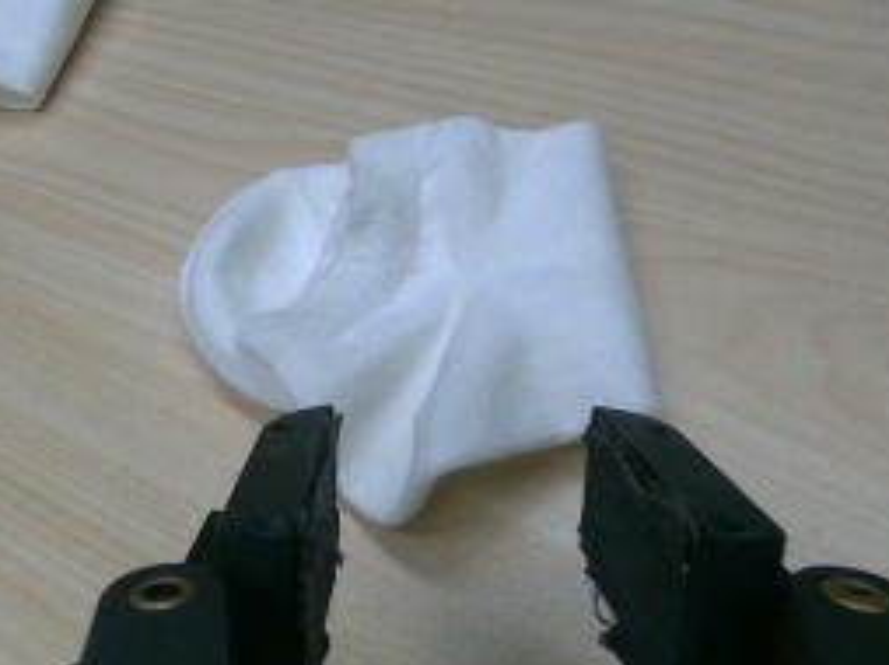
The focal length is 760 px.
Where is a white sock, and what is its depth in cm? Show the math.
Location: (407, 288)
Edges: (242, 389), (617, 224)
Span in the image = √((617 − 242)² + (389 − 224)²) = 410 px
Actual span ≈ 8.7 cm
Distance = focal length × actual span / span in the image = 760 × 8.7 / 410 = 16.1 cm
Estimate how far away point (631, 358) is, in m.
0.15
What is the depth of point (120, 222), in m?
0.20
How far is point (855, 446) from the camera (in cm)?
14.3
